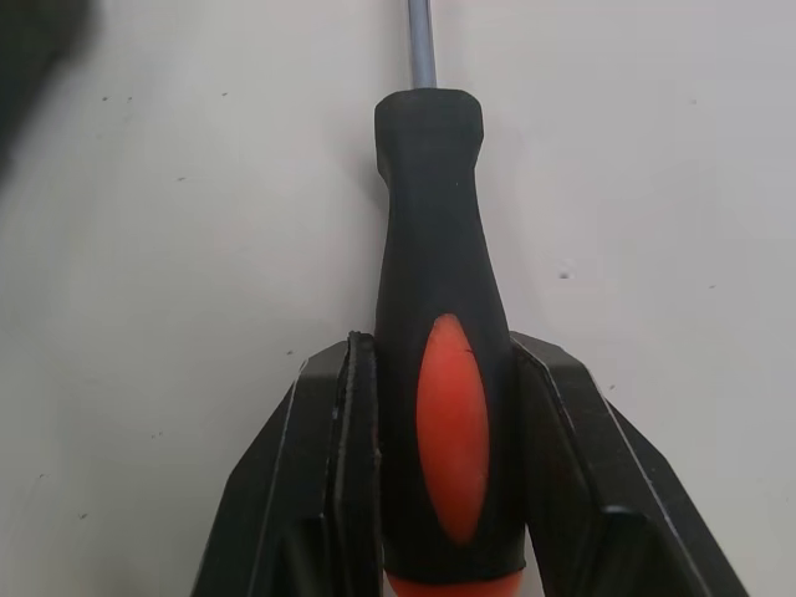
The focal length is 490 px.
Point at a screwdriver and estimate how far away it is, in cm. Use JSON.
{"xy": [452, 479], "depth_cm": 7.3}
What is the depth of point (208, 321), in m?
0.10
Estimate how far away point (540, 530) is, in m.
0.07
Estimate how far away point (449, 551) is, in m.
0.07
